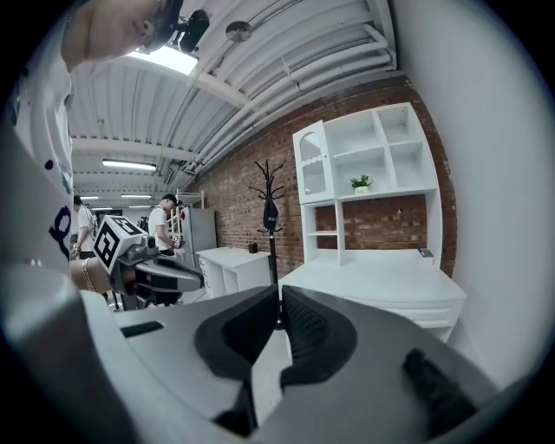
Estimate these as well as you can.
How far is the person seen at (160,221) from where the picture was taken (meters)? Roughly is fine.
1.3 m
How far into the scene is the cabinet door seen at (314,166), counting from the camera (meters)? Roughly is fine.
1.0 m
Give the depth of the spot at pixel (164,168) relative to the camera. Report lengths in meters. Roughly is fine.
3.0 m
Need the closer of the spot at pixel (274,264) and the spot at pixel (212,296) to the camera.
the spot at pixel (274,264)
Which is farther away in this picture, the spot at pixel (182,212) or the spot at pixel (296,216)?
the spot at pixel (182,212)
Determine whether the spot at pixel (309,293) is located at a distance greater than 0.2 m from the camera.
no
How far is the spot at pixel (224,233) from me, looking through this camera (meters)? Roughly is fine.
2.5 m
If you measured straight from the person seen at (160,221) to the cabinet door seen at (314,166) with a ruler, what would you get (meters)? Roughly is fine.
1.8 m
